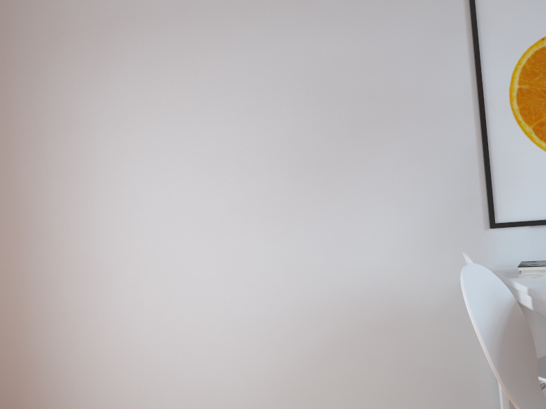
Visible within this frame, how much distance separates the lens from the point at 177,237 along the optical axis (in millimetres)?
2770

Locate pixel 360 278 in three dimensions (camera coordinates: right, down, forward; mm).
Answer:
(372, 315, 2644)

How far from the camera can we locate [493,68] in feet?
8.40

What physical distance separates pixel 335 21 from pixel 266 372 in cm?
155

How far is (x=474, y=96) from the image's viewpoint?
8.47 ft

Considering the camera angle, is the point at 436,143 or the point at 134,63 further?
the point at 134,63

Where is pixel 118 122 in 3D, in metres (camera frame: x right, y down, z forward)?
(-0.71, -0.38, 2.82)

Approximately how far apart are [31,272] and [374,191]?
5.32 ft

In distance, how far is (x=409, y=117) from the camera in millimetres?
2622

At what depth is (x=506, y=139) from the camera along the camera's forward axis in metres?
2.55

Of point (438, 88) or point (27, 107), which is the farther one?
point (27, 107)

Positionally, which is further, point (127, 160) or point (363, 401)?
point (127, 160)

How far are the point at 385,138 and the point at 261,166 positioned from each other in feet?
1.81

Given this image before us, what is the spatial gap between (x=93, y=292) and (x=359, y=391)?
49.9 inches

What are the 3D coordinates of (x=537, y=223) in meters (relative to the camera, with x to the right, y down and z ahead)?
(1.07, 0.08, 2.52)

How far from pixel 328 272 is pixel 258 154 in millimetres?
597

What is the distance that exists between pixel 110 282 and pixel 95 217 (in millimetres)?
308

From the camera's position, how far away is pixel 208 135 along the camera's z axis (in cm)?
275

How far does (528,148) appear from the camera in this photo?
254cm

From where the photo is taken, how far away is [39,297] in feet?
9.40

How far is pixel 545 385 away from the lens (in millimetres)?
2041
